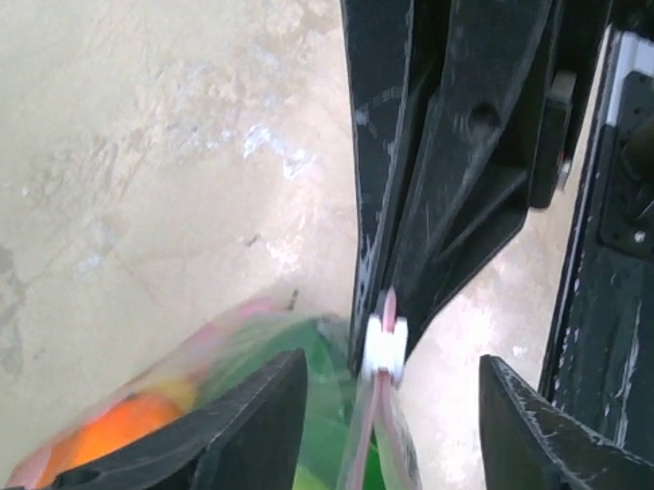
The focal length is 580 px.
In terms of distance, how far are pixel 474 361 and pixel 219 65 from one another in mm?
327

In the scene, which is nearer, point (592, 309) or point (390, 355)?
point (390, 355)

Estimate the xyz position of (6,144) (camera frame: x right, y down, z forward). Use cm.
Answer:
(-23.4, -7.4, 47.3)

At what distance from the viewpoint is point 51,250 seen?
45.0 centimetres

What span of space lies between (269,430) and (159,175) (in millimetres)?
396

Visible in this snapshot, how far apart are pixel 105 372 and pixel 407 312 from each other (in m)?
0.329

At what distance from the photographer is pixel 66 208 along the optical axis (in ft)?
1.513

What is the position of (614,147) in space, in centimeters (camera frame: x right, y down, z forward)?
(27.4, -9.4, 52.1)

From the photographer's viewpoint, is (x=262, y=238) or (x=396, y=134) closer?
(x=396, y=134)

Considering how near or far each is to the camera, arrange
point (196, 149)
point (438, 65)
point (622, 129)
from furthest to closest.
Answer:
point (622, 129)
point (196, 149)
point (438, 65)

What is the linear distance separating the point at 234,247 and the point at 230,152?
0.267 ft

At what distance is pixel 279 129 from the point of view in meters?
0.501

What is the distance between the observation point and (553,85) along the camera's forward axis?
158 millimetres

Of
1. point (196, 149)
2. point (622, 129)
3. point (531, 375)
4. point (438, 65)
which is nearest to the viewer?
point (438, 65)

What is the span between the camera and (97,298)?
44.2cm

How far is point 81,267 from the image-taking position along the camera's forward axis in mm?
448

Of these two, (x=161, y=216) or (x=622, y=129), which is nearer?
(x=161, y=216)

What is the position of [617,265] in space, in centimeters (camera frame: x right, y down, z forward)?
(25.9, 1.8, 48.6)

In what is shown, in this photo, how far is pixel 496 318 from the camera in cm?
46.5

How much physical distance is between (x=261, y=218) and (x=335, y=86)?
0.459ft

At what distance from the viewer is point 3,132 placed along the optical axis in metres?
0.476

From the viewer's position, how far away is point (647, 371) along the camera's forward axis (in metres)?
0.455

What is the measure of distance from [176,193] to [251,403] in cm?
38.7
